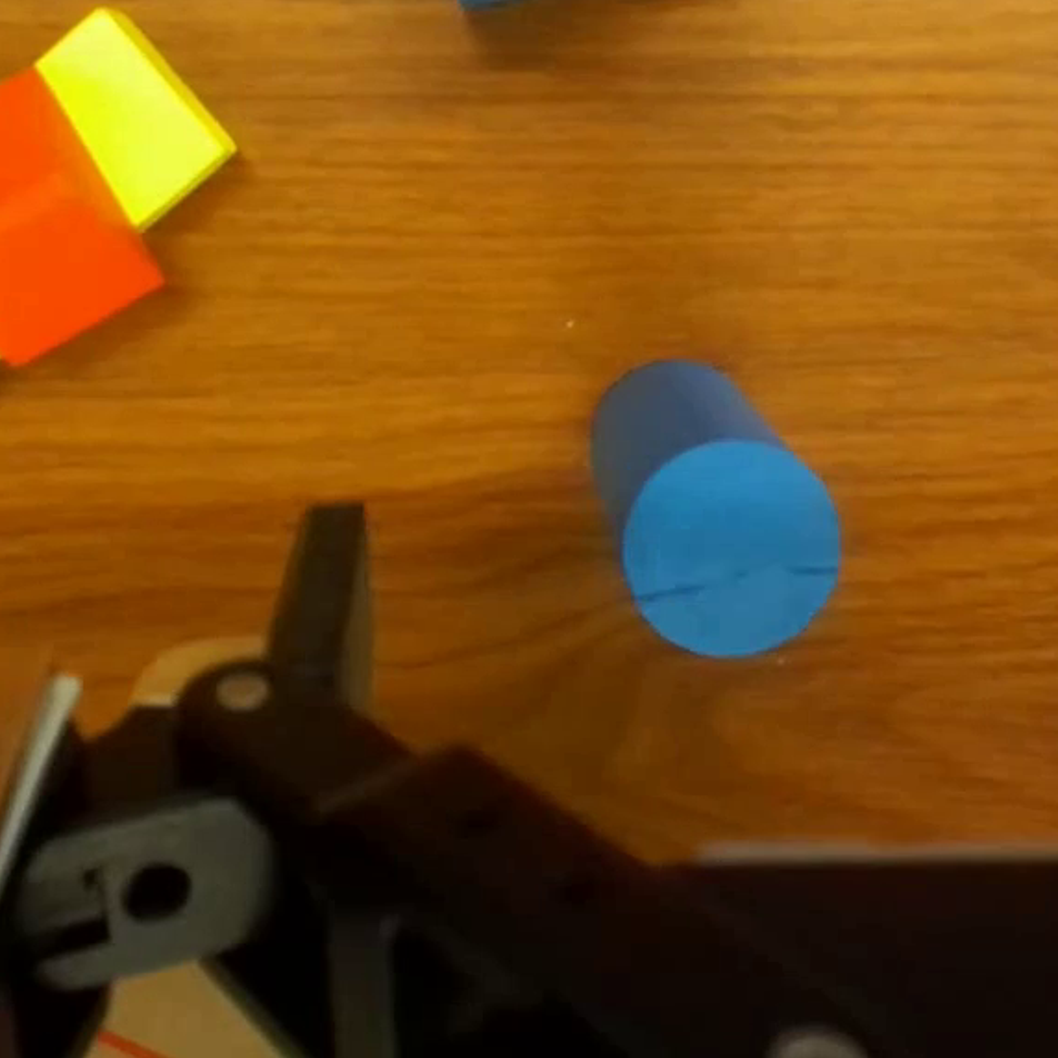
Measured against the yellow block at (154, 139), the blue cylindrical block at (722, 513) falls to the right in the image.
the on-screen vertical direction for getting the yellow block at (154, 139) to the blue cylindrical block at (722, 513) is down
